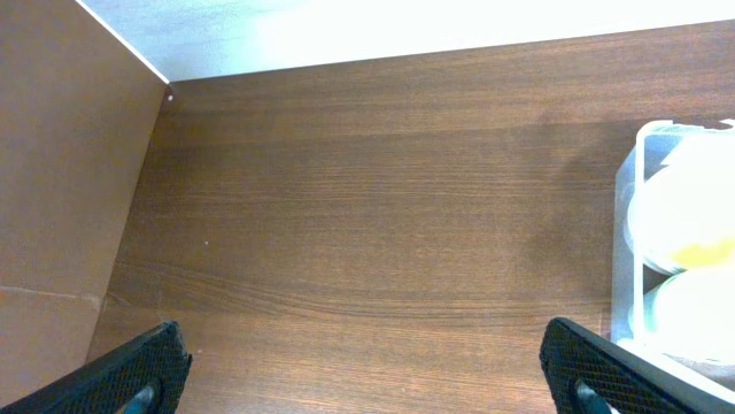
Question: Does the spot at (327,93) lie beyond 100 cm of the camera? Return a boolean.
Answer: false

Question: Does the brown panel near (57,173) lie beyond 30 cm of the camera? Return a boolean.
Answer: true

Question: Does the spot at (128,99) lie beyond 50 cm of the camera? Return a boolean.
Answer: true

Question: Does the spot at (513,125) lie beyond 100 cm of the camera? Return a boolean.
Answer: false

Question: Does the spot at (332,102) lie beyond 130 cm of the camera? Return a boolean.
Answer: false

